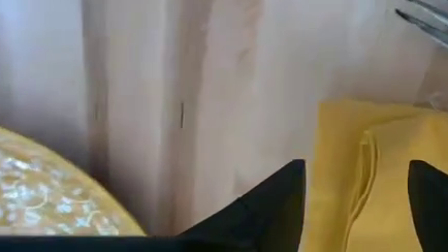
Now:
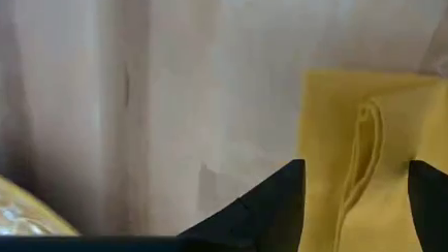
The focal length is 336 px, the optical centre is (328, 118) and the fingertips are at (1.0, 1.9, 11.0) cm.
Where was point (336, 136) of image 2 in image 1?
[345, 154]
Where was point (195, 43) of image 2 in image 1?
[237, 78]
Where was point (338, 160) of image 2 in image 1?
[346, 174]
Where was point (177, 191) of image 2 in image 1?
[215, 194]
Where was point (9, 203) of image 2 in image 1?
[88, 198]
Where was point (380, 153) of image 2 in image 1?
[376, 172]
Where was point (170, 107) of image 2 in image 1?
[215, 126]
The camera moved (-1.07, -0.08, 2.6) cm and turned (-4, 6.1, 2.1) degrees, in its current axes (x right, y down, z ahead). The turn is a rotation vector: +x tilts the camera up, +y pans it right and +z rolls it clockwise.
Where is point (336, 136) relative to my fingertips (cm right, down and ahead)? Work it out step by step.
Same point in image 1: (345, 154)
Lens distortion: small
Without the rotation = (345, 154) rotated by (4, -6.1, -2.1) degrees = (310, 130)
Disparity in x = 310 - 336 = -26 px
Pixels from centre = 310 - 328 = -18 px
Depth = (focal length * move right - pixels from centre * move ahead) / disparity = (336 * (-1.07) - (-18) * 2.6) / (-26) = (-359.52 - (-46.8)) / (-26) = -312.72 / (-26) = 12.0 cm
Right of the camera = (x - centre x) * depth / focal length = (336 - 328) * 12.0 / 336 = 0.3 cm
Down from the camera = (y - centre y) * depth / focal length = (136 - 118) * 12.0 / 336 = 0.6 cm
From the fingertips = (right, down, depth) - fingertips = (0.3, 0.6, 12.0) - (1.0, 1.9, 11.0) = (-0.7, -1.3, 1.0) cm
Between the fingers? maybe
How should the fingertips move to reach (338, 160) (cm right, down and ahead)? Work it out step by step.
Same point in image 1: (346, 174)
Lens distortion: small
Without the rotation = (346, 174) rotated by (4, -6.1, -2.1) degrees = (312, 150)
Disparity in x = 312 - 338 = -26 px
Pixels from centre = 312 - 328 = -16 px
Depth = (focal length * move right - pixels from centre * move ahead) / disparity = (336 * (-1.07) - (-16) * 2.6) / (-26) = (-359.52 - (-41.6)) / (-26) = -317.92 / (-26) = 12.2 cm
Right of the camera = (x - centre x) * depth / focal length = (338 - 328) * 12.2 / 336 = 0.4 cm
Down from the camera = (y - centre y) * depth / focal length = (160 - 118) * 12.2 / 336 = 1.5 cm
From the fingertips = (right, down, depth) - fingertips = (0.4, 1.5, 12.2) - (1.0, 1.9, 11.0) = (-0.6, -0.4, 1.2) cm
Between the fingers? maybe
